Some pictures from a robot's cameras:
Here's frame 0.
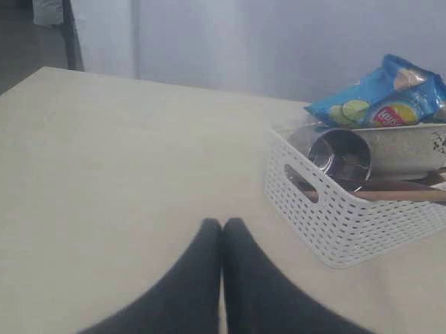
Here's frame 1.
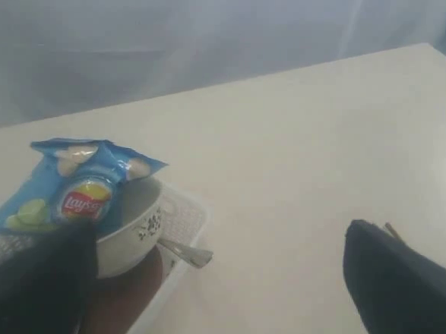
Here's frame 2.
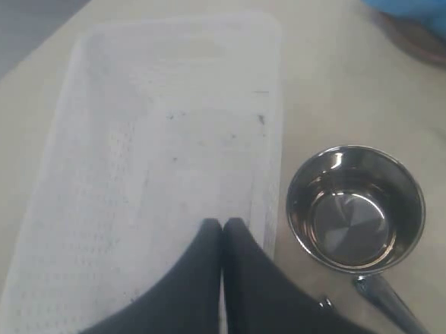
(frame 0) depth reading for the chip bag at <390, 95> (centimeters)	38.9
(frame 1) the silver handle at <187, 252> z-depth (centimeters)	35.4
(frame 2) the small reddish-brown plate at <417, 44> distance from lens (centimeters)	28.6
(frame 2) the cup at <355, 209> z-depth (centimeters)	25.1
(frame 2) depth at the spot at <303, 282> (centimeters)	26.1
